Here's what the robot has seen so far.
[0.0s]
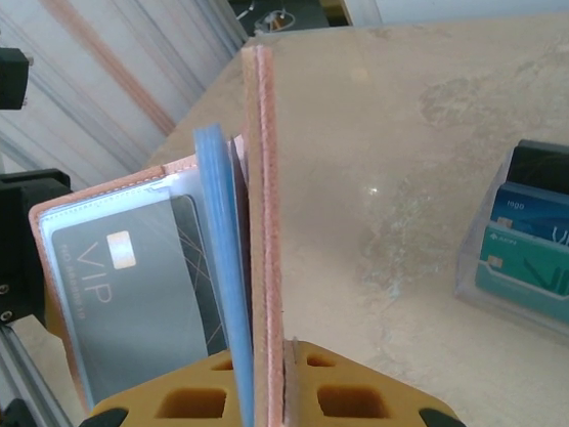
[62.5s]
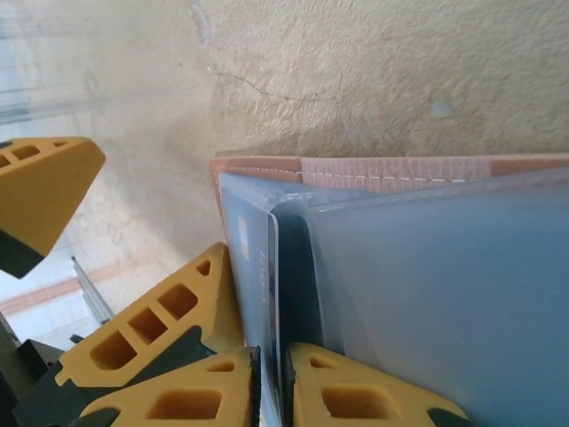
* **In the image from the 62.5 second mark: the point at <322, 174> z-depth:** 95 millimetres
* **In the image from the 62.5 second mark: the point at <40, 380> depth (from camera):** 106 millimetres
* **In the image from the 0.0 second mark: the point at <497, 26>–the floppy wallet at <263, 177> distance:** 595 millimetres
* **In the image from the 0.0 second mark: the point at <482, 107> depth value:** 460 millimetres
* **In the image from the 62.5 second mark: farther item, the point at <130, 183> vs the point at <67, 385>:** the point at <130, 183>
